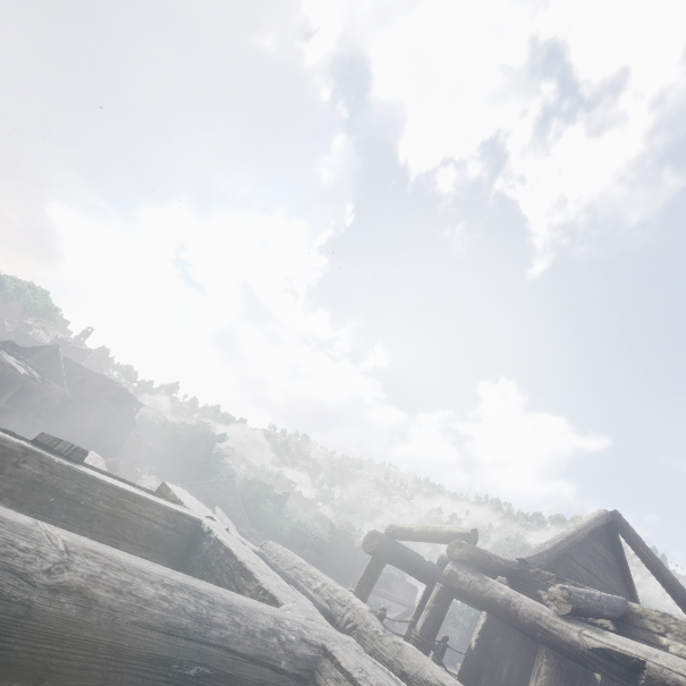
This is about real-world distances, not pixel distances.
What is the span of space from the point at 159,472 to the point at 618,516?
51.1 metres

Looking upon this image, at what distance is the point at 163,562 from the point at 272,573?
53.3 inches

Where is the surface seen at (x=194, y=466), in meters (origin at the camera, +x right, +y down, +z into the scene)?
(-20.80, 17.43, 51.61)

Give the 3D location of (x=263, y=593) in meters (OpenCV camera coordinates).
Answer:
(-0.56, 1.79, 2.61)

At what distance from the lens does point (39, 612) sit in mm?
1276

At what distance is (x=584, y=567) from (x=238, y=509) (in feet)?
118

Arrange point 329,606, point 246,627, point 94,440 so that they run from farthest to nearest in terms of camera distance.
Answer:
point 94,440 → point 329,606 → point 246,627

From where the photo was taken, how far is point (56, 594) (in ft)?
4.32

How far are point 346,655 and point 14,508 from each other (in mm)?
3012

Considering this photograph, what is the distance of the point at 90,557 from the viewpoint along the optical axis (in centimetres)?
147

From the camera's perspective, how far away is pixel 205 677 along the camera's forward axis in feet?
5.15

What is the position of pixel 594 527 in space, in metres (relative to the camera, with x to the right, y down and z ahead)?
(7.91, 5.81, 11.29)

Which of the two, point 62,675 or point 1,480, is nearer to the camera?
point 62,675

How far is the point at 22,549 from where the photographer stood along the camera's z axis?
1.32 m

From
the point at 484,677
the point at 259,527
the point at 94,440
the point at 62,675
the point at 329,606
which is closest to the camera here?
the point at 62,675

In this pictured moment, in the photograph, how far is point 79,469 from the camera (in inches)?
134

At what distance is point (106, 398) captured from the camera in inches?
1616

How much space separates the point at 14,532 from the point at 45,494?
8.08ft

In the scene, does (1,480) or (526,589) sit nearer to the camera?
(1,480)

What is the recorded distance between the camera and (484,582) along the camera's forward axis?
7000mm

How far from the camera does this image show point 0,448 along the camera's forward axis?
10.2ft

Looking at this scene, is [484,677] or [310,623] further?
[484,677]

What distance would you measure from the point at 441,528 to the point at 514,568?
1952 millimetres
